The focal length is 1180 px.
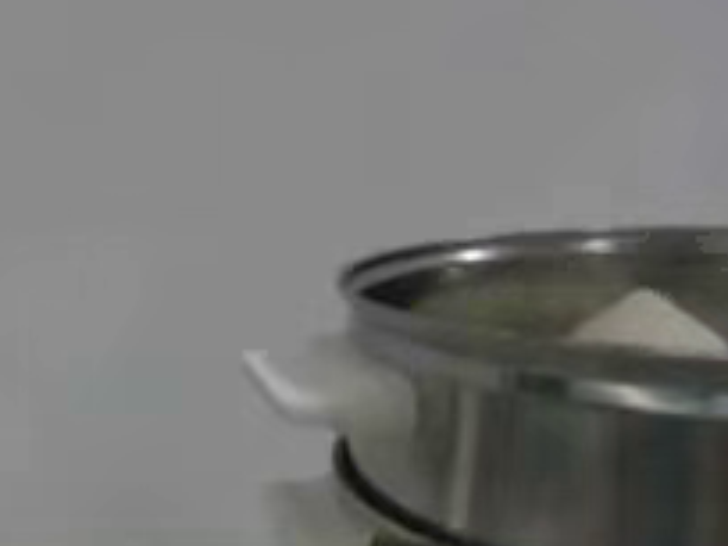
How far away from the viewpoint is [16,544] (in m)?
0.711

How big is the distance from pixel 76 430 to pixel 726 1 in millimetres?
459

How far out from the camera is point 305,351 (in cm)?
43.0

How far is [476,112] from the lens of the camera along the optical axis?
2.408 ft

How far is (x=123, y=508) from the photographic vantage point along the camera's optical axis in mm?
723

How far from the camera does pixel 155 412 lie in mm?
718

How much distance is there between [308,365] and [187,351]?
31.5cm

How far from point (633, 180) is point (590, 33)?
9.1 cm

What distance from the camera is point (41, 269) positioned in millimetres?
687

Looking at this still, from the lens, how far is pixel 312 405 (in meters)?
0.395

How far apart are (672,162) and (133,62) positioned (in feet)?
1.073

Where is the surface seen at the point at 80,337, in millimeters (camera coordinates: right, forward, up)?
(-171, 700, -39)

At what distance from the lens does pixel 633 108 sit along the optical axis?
0.756m

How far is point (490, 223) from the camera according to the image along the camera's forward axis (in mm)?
748

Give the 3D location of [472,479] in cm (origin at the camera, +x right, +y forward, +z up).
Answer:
(3.1, 37.8, -6.3)

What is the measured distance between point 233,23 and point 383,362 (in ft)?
1.133

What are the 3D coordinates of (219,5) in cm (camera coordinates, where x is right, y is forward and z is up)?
(-8.5, 68.7, 15.5)

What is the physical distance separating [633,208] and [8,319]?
0.381 metres
